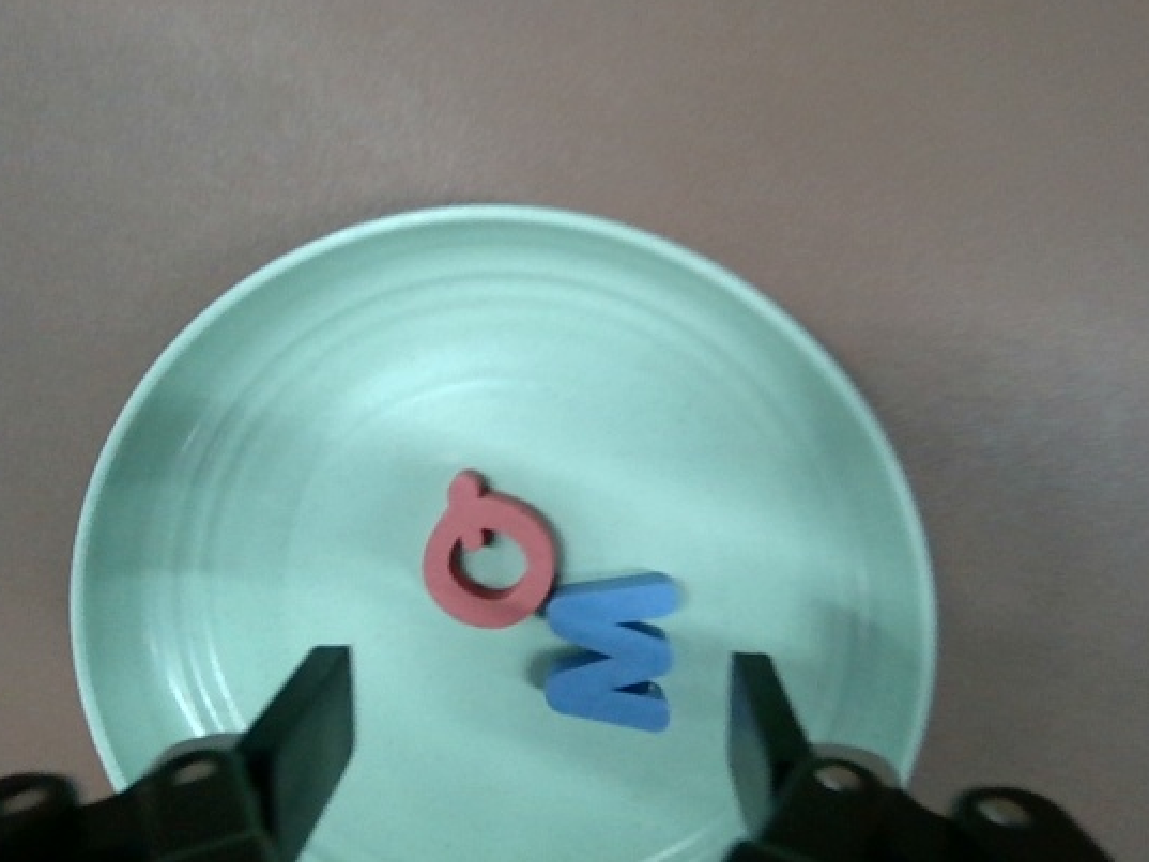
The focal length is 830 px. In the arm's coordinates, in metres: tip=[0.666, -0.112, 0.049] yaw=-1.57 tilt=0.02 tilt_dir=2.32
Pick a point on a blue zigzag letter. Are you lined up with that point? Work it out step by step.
Blue zigzag letter: at (602, 683)
Going straight down, the gripper lands at: (554, 626)
Gap right in the picture ≈ 0.011 m
Gap up in the picture ≈ -0.015 m
Picture right, in the arm's axes = (cos(yaw), sin(yaw)) = (cos(-1.57), sin(-1.57)) = (0.001, -1.000)
Picture up, in the arm's axes = (-sin(yaw), cos(yaw)) = (1.000, 0.001)
Move = gap right × picture right + gap up × picture up = 0.011 × (0.001, -1.000) + (-0.015) × (1.000, 0.001) = (-0.015, -0.011) m
Goal = tip + move = (0.666, -0.112) + (-0.015, -0.011) = (0.651, -0.123) m
Length of the move = √((-0.015)² + (-0.011)²) = 0.019 m
Lined up (within 0.02 m)? 0.019 < 0.02, so yes
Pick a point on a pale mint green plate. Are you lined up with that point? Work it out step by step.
Pale mint green plate: at (574, 358)
Going straight down, the gripper lands at: (554, 626)
Gap right in the picture ≈ 0.006 m
Gap up in the picture ≈ 0.066 m
Picture right, in the arm's axes = (cos(yaw), sin(yaw)) = (cos(-1.57), sin(-1.57)) = (0.001, -1.000)
Picture up, in the arm's axes = (-sin(yaw), cos(yaw)) = (1.000, 0.001)
Move = gap right × picture right + gap up × picture up = 0.006 × (0.001, -1.000) + 0.066 × (1.000, 0.001) = (0.066, -0.006) m
Goal = tip + move = (0.666, -0.112) + (0.066, -0.006) = (0.732, -0.118) m
Length of the move = √(0.066² + (-0.006)²) = 0.066 m
Lined up (within 0.02 m)? 0.066 ≥ 0.02, so no
